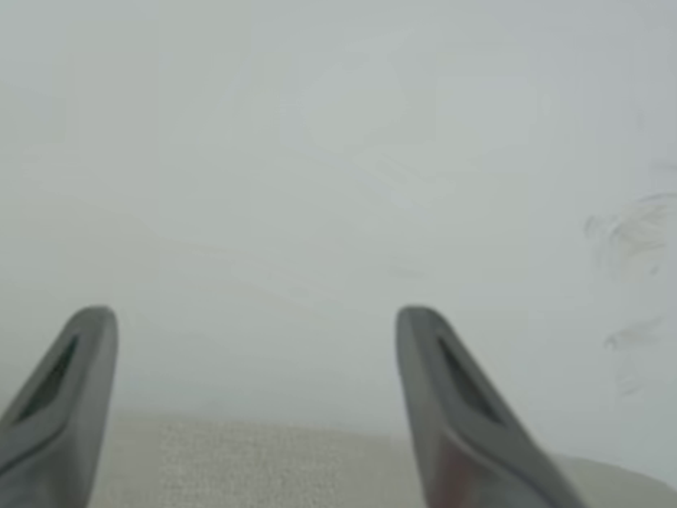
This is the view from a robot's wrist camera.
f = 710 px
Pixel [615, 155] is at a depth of 581mm.
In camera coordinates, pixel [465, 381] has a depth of 91mm.
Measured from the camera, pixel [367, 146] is 567mm away.
